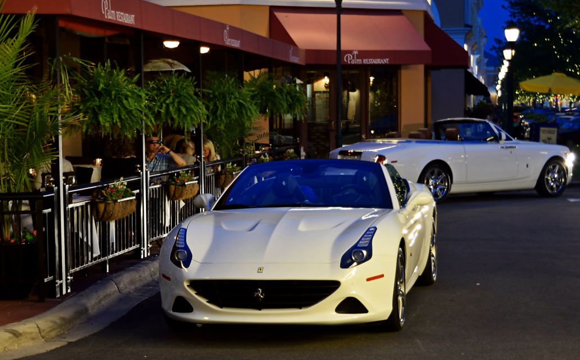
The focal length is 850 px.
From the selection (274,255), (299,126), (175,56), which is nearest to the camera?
(274,255)

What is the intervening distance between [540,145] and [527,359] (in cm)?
1295

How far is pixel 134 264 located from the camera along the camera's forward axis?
9.76 metres

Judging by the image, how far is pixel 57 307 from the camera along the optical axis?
7.27m

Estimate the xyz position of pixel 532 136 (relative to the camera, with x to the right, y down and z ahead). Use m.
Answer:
(8.71, -1.58, 30.75)

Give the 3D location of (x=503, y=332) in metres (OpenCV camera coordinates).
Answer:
(1.65, 1.18, 6.63)

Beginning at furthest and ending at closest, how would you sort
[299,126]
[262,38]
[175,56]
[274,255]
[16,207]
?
1. [299,126]
2. [175,56]
3. [262,38]
4. [16,207]
5. [274,255]

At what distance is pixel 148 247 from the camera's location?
34.4ft

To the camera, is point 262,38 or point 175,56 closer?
point 262,38

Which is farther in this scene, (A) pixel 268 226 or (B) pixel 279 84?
(B) pixel 279 84

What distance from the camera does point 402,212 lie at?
288 inches

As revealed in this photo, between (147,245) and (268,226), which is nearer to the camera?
(268,226)

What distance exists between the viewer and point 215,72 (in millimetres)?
14055

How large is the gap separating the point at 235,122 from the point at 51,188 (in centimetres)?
678

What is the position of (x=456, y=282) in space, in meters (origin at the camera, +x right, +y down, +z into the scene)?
(1.72, 1.06, 8.87)

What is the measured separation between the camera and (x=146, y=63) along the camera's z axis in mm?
14169

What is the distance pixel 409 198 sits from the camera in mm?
7840

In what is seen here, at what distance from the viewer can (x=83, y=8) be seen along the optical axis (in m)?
8.68

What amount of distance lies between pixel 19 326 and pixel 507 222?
30.4 feet

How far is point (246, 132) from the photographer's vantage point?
50.3 ft

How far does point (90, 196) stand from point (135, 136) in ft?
4.49

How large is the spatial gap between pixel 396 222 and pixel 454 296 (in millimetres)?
1583

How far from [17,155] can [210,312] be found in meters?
3.10
